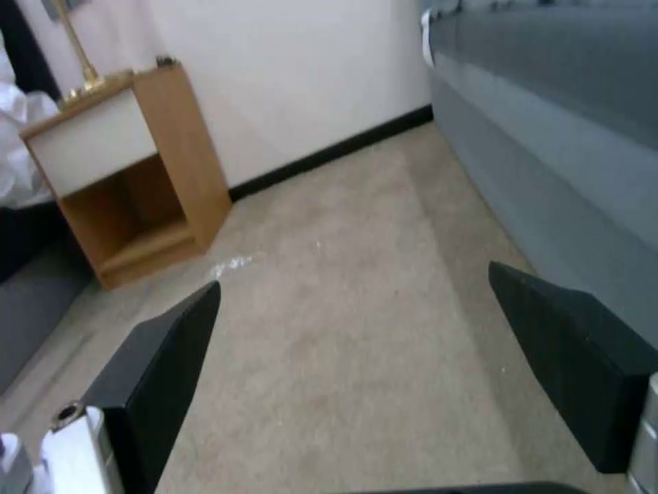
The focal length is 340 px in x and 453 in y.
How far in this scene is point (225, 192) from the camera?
4.283 ft

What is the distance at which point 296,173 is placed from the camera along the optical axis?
1.323 m

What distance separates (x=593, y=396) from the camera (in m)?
0.080

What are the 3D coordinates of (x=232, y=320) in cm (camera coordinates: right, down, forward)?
(-21.4, 12.8, 74.9)

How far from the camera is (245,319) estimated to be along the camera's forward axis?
2.417 ft

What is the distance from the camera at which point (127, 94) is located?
918 millimetres

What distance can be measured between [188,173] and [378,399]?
880 millimetres

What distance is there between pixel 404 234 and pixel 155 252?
81.6 centimetres

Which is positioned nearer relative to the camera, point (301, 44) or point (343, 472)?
point (343, 472)

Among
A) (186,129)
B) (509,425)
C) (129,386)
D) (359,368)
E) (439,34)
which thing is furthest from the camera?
(186,129)

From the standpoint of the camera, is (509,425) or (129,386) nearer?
(129,386)

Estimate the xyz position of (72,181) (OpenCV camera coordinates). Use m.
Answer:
(-0.774, -0.141, 1.013)

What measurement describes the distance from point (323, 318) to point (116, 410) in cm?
57.2

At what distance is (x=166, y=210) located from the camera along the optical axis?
135.2 cm

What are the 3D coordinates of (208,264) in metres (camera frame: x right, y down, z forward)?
(-0.365, 0.047, 1.016)

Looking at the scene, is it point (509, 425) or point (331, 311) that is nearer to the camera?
point (509, 425)

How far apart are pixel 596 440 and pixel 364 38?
3.940 ft

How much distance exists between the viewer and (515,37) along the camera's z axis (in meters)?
0.377

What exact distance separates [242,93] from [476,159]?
86.0cm

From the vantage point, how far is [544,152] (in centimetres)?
35.4

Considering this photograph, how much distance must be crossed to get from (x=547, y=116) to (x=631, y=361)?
0.325 metres

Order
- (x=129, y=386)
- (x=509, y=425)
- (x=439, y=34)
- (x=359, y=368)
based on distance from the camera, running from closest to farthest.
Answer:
1. (x=129, y=386)
2. (x=509, y=425)
3. (x=359, y=368)
4. (x=439, y=34)

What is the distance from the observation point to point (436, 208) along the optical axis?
0.784m
